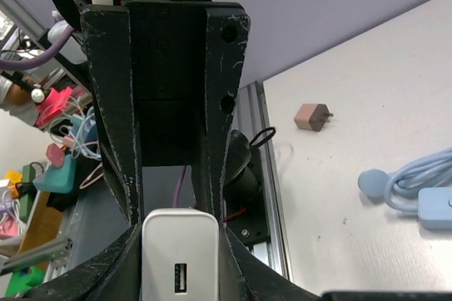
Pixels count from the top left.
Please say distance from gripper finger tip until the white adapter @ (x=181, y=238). 1.5 centimeters
